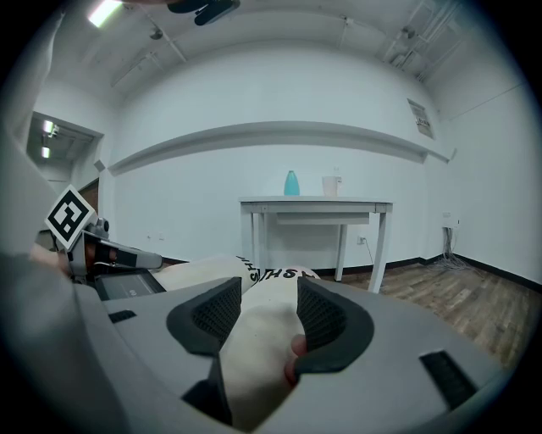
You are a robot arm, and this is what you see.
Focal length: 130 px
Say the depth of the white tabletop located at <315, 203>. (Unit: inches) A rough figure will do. The camera is 22 inches from the white tabletop located at <315, 203>.
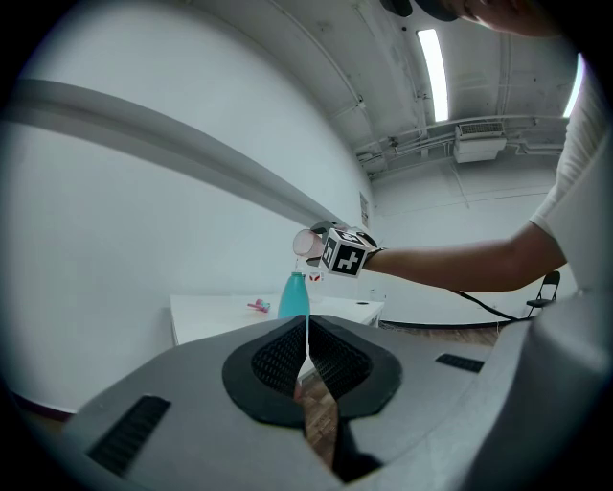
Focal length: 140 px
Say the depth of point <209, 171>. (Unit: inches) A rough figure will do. The camera is 25 inches from point <209, 171>.
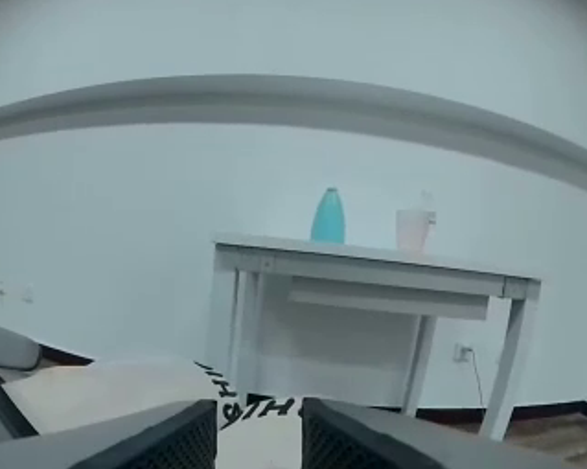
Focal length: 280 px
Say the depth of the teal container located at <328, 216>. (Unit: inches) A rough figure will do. The camera is 25 inches from the teal container located at <328, 216>.
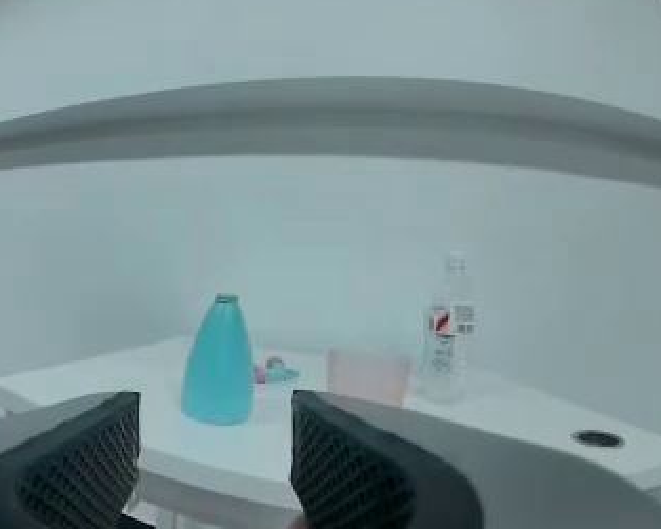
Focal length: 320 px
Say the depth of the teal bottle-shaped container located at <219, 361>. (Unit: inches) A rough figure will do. The camera is 13 inches from the teal bottle-shaped container located at <219, 361>.
